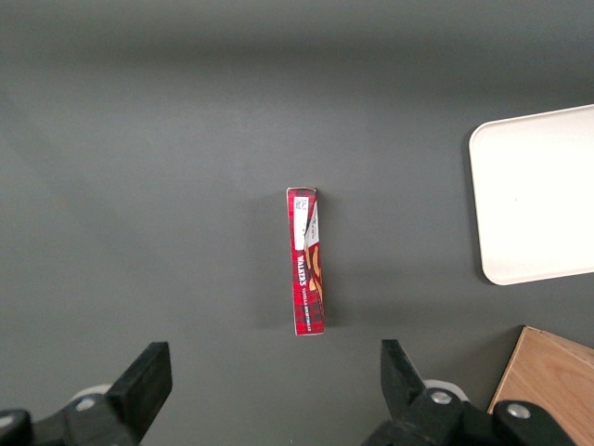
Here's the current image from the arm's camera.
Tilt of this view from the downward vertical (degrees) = 6
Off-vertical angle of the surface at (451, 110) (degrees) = 90
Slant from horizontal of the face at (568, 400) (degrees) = 88
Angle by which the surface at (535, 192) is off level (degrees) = 0
